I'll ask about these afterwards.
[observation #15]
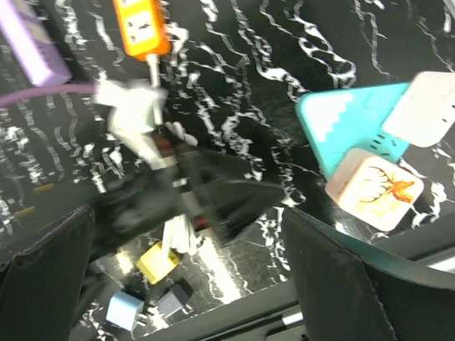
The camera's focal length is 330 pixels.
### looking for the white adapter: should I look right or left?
right

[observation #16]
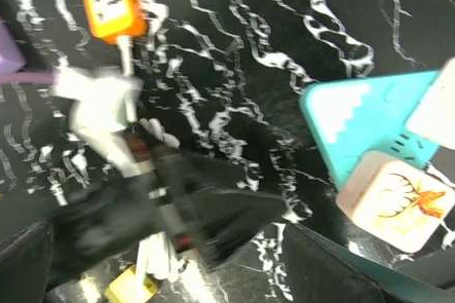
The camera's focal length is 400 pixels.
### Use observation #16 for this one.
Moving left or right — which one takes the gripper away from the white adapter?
left

